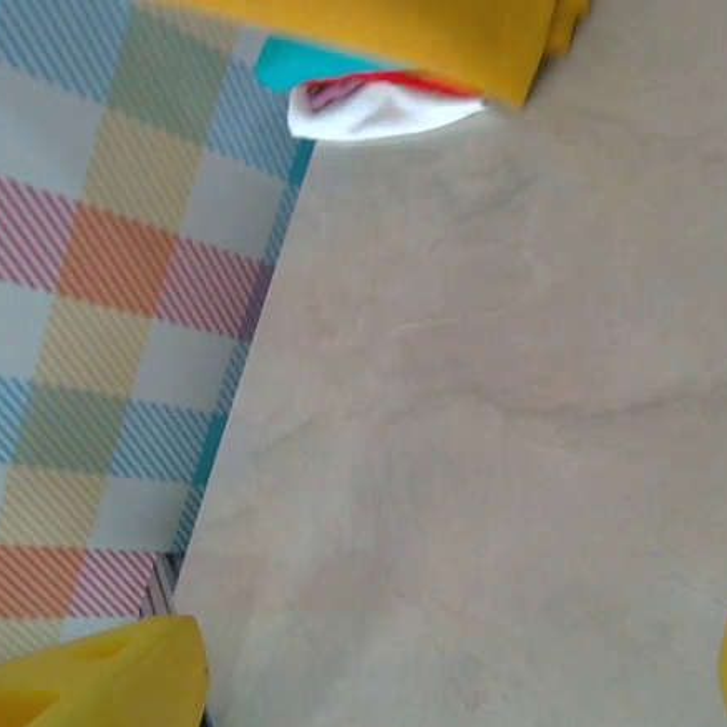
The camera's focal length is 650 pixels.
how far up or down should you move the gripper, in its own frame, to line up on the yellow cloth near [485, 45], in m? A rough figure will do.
The gripper should go 0.09 m up.
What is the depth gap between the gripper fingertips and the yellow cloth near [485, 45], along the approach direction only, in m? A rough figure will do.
The yellow cloth near [485, 45] is 0.30 m ahead.
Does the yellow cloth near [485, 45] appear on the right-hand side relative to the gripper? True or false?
True.
